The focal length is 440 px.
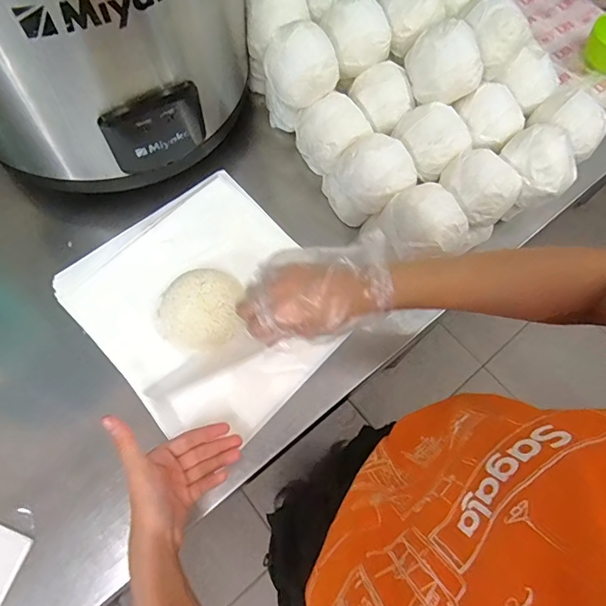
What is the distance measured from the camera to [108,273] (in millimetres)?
517

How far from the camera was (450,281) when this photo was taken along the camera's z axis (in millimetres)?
376

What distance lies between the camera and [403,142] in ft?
1.69

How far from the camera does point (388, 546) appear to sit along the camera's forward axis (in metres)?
0.26

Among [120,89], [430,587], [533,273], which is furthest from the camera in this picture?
[120,89]

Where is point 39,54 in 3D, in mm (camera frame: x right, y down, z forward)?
(-255, -240, 412)

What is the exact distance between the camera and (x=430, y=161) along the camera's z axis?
50.2 centimetres

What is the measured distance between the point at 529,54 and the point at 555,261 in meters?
0.32

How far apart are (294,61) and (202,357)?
0.34m

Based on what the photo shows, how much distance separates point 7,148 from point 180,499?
1.408ft

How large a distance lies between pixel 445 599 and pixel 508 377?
4.108 feet

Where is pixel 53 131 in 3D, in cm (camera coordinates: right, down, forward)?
(-28.7, -19.8, 49.2)

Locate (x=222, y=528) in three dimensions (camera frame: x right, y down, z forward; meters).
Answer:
(-0.211, 0.587, 1.136)

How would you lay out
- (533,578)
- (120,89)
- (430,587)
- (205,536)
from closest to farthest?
(533,578)
(430,587)
(120,89)
(205,536)

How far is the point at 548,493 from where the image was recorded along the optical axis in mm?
209

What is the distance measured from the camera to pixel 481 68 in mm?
504

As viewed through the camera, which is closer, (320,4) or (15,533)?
(15,533)

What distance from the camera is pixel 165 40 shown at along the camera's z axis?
474mm

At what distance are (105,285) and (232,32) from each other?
1.099 feet

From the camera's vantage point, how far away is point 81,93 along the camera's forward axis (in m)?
0.44

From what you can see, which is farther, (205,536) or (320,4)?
(205,536)

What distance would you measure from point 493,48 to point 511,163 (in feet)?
0.45
